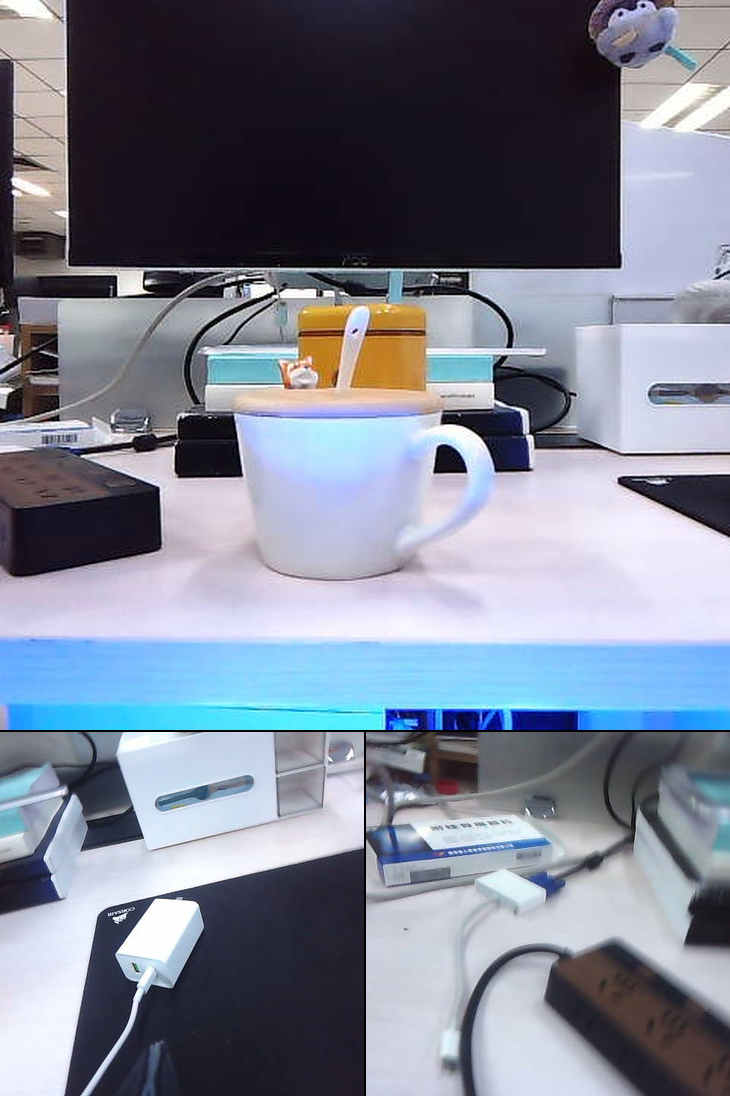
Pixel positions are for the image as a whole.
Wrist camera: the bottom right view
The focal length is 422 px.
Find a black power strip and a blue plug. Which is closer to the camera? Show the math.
Black power strip: at (696, 1059), depth ≈ 24.9 cm
Blue plug: at (548, 882), depth ≈ 43.1 cm
Depths: 24.9 < 43.1
Closer to the camera: black power strip
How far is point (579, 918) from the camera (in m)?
0.409
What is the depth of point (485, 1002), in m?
0.306
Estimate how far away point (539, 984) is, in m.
0.327
